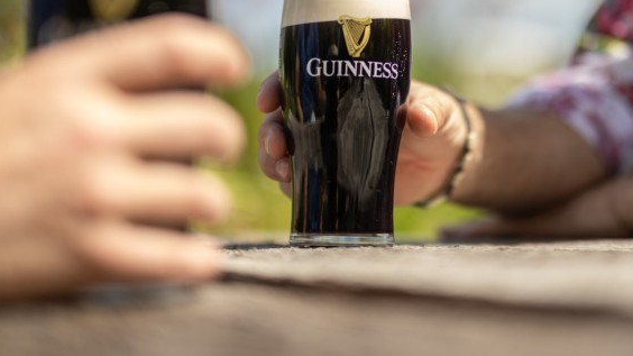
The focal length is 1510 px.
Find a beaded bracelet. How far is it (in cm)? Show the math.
Pixel: (460, 164)
Opposite edges: (436, 204), (465, 101)
Size in pixels = sqrt((465 - 436)^2 + (204 - 101)^2) = 107 px
Actual size ≈ 7.6 cm
Depth = focal length * actual size / size in pixels = 1510 * 7.6 / 107 = 107.3 cm
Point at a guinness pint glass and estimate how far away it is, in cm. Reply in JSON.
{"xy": [345, 109], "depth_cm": 87.4}
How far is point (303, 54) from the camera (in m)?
0.881
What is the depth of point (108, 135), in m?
0.632
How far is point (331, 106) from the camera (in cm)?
87.6
